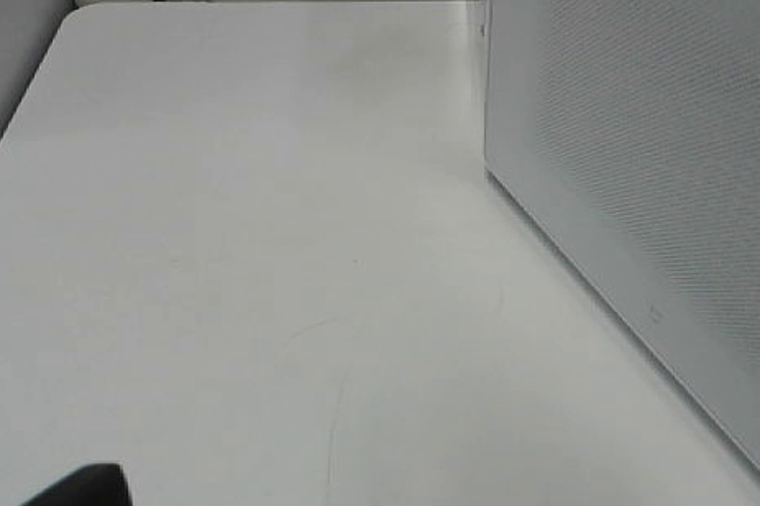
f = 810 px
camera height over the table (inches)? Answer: 13.9
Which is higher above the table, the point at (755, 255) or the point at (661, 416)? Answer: point at (755, 255)
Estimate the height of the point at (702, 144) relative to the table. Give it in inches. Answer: 5.4
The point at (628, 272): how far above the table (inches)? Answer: 1.5
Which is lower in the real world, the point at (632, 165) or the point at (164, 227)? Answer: point at (164, 227)
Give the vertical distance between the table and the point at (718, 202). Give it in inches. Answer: 4.7
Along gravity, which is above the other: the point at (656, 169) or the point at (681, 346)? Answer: point at (656, 169)
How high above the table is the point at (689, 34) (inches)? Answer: 7.0
